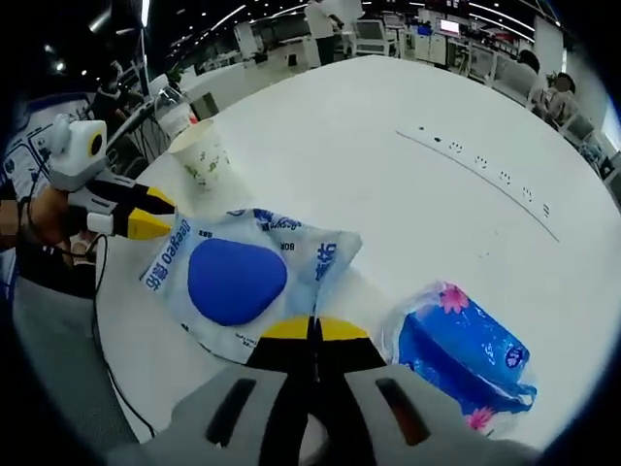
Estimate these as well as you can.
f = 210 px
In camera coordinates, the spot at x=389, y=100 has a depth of 32.7 centimetres.
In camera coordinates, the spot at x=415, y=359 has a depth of 10.2 centimetres.
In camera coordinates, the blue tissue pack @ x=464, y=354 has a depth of 8.6 centimetres.
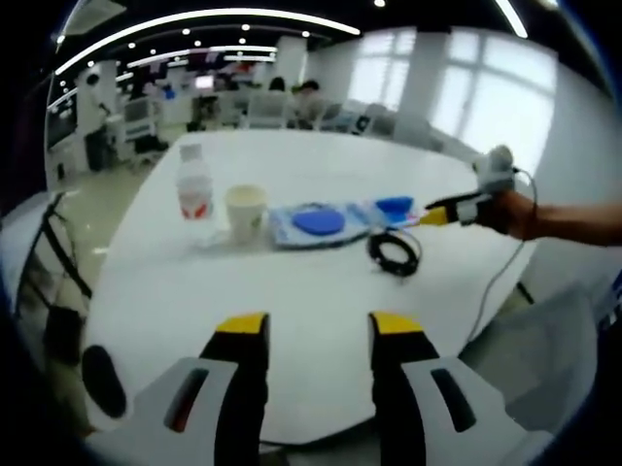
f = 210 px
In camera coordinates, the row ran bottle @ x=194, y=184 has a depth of 24.4 centimetres.
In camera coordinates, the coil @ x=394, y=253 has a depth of 38.5 centimetres.
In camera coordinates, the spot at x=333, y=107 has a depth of 245.1 centimetres.
